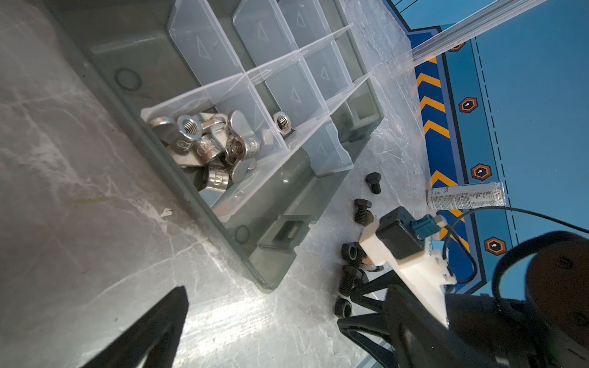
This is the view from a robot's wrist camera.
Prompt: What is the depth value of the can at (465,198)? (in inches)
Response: 19.9

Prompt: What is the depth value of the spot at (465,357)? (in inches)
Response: 2.3

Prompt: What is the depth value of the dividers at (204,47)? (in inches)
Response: 6.1

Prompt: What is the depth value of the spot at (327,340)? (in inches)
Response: 9.6

